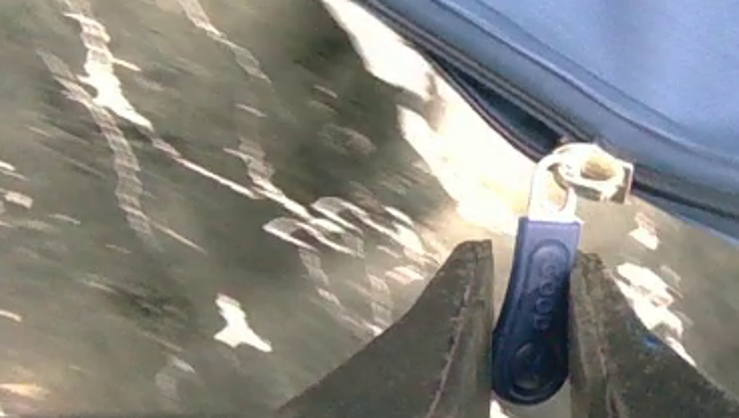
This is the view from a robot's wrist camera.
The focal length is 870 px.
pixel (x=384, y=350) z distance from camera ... 10.0 cm.
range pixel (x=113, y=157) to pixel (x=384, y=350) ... 14.3 cm.
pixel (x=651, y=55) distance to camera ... 12.4 cm.
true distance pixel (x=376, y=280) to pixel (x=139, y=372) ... 6.4 cm.
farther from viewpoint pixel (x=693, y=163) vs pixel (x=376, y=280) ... Pixel (x=376, y=280).
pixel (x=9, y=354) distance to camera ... 23.8 cm.
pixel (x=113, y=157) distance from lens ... 22.5 cm.
